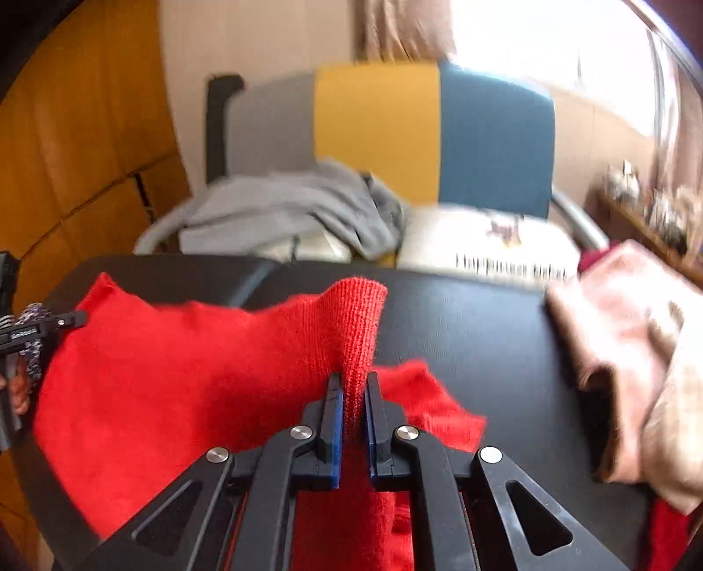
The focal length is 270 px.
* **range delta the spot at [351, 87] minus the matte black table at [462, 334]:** 13.1 inches
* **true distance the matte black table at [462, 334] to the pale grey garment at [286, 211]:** 20.1 inches
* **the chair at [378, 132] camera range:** 25.9 inches
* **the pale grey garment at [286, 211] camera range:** 24.1 inches
